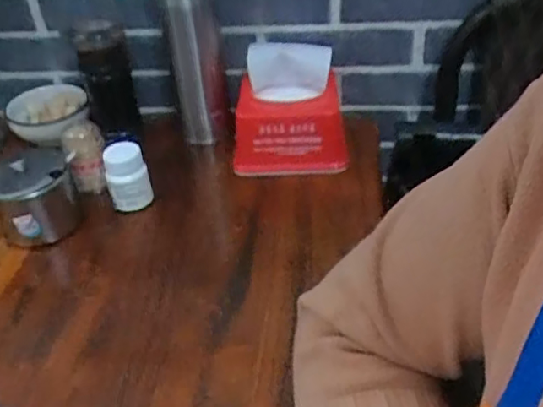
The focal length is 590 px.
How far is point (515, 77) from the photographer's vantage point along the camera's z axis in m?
0.658

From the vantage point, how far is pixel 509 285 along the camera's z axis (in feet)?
0.888

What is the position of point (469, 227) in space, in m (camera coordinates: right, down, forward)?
(0.100, 0.012, 0.298)

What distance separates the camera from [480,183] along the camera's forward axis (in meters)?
0.296

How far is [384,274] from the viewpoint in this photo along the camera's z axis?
34.4cm

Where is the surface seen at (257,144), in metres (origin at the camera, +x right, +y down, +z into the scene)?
(-0.015, -0.063, 0.638)

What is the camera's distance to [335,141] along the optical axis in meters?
0.643

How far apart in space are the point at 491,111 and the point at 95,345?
0.489 m

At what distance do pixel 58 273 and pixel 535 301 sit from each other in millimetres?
430

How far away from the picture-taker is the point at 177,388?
44.1cm

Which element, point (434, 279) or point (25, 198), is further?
point (25, 198)

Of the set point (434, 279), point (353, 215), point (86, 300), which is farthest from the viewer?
point (353, 215)

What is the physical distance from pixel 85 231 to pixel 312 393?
335 millimetres

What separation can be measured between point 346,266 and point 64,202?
35.8 cm

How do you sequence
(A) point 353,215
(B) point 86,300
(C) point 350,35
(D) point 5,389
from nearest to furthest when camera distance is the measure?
(D) point 5,389 < (B) point 86,300 < (A) point 353,215 < (C) point 350,35

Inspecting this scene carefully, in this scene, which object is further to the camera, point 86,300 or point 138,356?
point 86,300

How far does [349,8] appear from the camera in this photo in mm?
670

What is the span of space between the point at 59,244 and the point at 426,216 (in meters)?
0.391

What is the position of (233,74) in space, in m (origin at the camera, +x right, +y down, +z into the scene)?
(-0.049, -0.165, 0.759)

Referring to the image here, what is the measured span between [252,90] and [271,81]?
0.024m

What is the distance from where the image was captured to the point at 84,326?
19.64 inches

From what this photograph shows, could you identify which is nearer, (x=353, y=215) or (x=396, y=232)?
(x=396, y=232)

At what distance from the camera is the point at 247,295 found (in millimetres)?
514
